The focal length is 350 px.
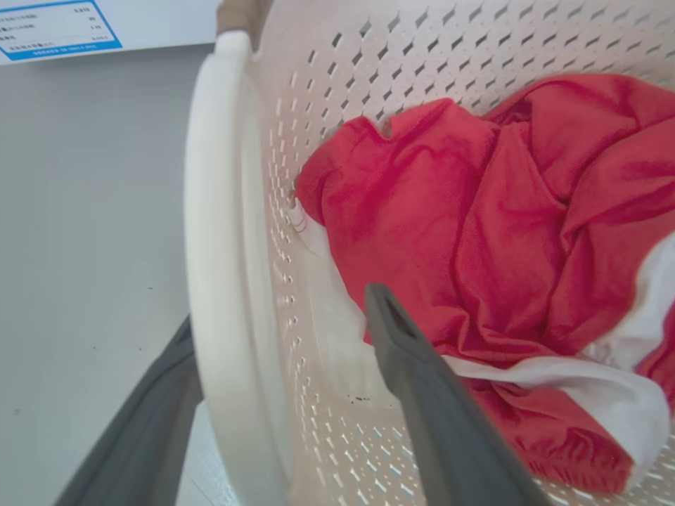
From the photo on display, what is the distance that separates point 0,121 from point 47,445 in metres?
0.207

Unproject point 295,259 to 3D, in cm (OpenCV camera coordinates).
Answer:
(-2.4, 0.4, 19.5)

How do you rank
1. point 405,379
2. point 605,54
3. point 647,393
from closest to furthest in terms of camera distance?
point 405,379 < point 647,393 < point 605,54

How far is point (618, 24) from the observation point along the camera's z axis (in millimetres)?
160

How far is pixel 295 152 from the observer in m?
0.177

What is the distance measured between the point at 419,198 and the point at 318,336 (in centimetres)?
10.0

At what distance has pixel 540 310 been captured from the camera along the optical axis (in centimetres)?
17.6

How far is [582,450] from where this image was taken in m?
0.146

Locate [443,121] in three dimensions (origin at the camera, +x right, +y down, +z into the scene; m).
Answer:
(0.059, -0.074, 0.196)

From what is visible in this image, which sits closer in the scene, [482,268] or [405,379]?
[405,379]

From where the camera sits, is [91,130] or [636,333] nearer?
[636,333]

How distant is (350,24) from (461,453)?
0.142 meters

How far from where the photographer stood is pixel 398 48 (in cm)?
15.3

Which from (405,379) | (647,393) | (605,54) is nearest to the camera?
(405,379)

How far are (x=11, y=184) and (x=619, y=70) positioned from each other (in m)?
0.359

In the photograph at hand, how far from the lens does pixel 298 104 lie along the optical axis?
150mm

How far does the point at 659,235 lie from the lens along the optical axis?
15.1 centimetres

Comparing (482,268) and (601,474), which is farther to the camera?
(482,268)

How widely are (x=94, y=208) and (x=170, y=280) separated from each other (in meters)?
0.066

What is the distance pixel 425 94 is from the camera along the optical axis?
18.8 cm

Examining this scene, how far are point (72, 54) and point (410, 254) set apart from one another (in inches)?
9.45

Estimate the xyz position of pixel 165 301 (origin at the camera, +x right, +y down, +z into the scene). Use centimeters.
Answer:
(-10.7, 3.0, 20.4)

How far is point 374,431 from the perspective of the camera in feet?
0.611
